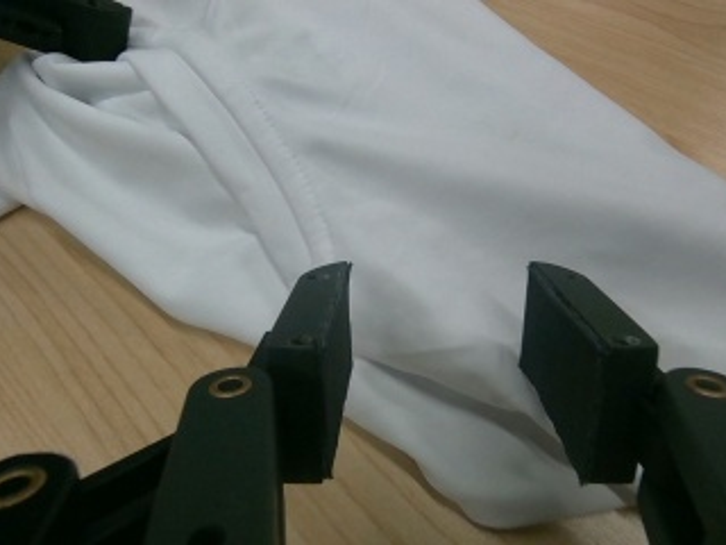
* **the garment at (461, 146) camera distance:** 113 mm.
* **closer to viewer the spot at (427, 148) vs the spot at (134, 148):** The spot at (427, 148).
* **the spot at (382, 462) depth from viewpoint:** 113 mm.
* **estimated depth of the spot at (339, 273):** 94 mm.
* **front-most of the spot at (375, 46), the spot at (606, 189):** The spot at (606, 189).
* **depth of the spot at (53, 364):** 151 mm.
